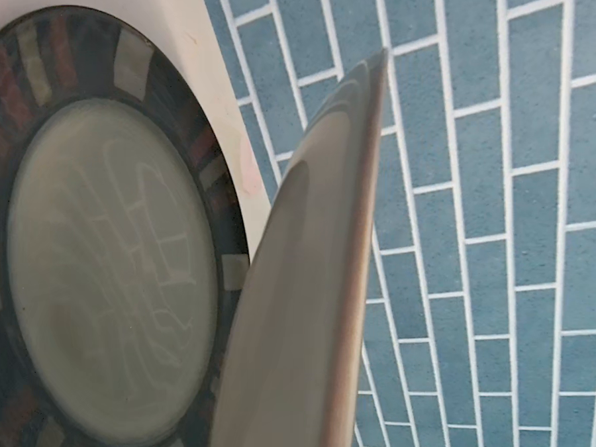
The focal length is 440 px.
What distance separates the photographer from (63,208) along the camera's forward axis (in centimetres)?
17.5

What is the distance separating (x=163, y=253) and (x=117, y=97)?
0.081 meters

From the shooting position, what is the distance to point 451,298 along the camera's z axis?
1.732ft

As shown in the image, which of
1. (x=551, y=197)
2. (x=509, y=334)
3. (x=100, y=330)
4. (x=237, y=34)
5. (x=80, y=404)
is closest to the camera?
(x=80, y=404)

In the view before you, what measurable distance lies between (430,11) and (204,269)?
0.268 meters

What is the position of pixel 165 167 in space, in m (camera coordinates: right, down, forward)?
(-0.079, -0.030, 0.256)

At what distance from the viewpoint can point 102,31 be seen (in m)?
0.198

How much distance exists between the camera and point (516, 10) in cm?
38.7

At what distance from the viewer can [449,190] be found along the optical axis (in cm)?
46.5

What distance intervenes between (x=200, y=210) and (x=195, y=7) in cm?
16.7

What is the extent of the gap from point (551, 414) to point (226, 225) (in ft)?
1.665

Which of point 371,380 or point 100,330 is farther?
point 371,380

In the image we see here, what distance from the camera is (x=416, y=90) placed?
1.391ft

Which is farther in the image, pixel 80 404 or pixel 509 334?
pixel 509 334

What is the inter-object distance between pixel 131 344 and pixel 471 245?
0.384 metres

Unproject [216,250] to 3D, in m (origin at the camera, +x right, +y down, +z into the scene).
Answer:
(-0.057, 0.019, 0.296)

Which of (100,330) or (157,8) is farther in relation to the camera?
(157,8)

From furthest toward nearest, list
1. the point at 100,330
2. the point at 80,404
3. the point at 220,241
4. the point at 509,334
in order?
1. the point at 509,334
2. the point at 220,241
3. the point at 100,330
4. the point at 80,404

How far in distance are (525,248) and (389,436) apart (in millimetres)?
343

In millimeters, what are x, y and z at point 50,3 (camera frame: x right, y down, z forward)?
(-118, -97, 205)

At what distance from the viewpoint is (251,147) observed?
0.473 m

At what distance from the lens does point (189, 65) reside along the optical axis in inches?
13.17

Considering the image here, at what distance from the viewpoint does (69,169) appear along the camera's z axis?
0.181 metres
